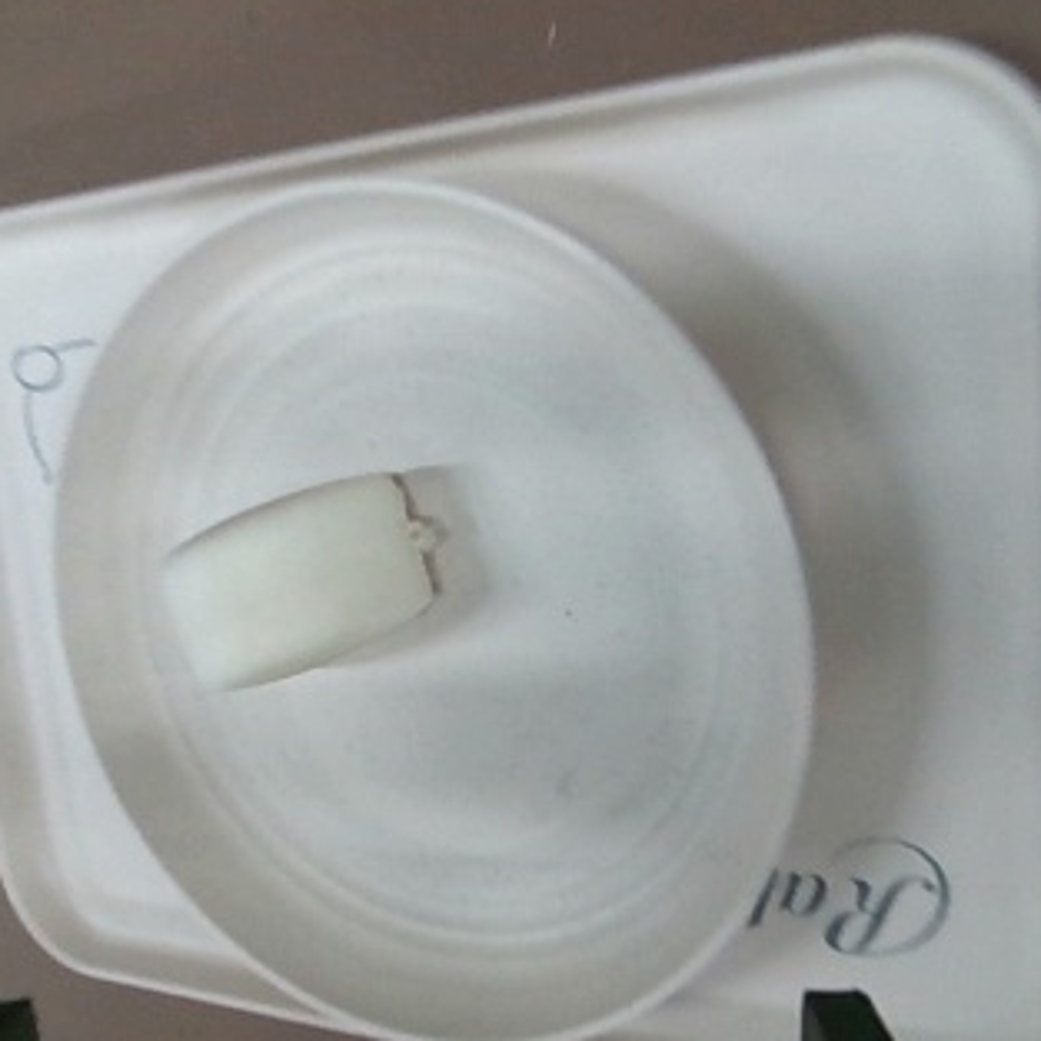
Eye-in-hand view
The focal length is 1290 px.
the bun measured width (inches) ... 1.5
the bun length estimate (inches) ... 2.5
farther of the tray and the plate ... plate
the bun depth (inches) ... 11.5
